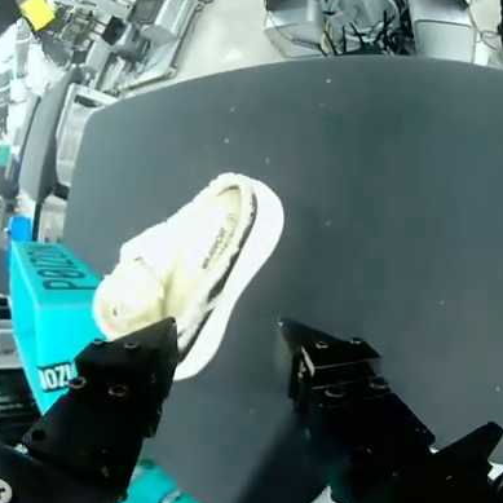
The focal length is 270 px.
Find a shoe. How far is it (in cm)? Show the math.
Pixel: (228, 216)
Endpoints: (139, 234), (241, 293)
Size in the image = √((241 - 139)² + (293 - 234)²) = 118 px
Physical size ≈ 11.9 cm
Depth = focal length × physical size / size in the image = 270 × 11.9 / 118 = 27.2 cm
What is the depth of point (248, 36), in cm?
129.4
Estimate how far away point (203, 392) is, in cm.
29.9
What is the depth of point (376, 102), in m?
0.206
